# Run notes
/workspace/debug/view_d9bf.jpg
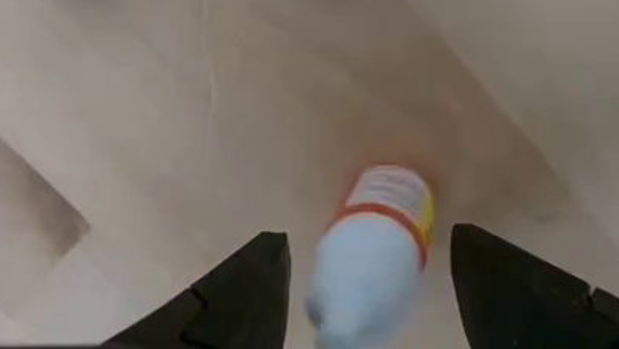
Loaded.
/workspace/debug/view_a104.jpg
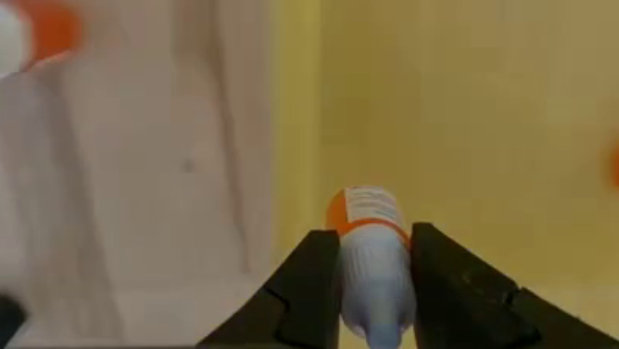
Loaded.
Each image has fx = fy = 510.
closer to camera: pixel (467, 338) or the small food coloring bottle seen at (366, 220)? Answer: pixel (467, 338)
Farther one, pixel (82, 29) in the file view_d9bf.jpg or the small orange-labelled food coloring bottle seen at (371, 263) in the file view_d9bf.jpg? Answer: pixel (82, 29) in the file view_d9bf.jpg
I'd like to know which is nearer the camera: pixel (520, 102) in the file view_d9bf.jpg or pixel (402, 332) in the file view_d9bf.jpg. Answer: pixel (520, 102) in the file view_d9bf.jpg
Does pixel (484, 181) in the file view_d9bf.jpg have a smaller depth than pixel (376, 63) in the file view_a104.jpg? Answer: Yes.
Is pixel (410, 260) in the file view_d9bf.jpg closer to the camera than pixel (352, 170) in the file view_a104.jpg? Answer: Yes.
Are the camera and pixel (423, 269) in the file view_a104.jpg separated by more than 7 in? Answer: No.
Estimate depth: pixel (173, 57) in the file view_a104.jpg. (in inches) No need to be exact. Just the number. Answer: 6
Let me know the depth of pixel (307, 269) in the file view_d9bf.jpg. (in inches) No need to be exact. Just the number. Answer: 5
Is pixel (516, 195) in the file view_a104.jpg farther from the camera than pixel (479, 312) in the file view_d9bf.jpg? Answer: Yes.
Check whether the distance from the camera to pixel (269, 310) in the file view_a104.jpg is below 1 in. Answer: No.
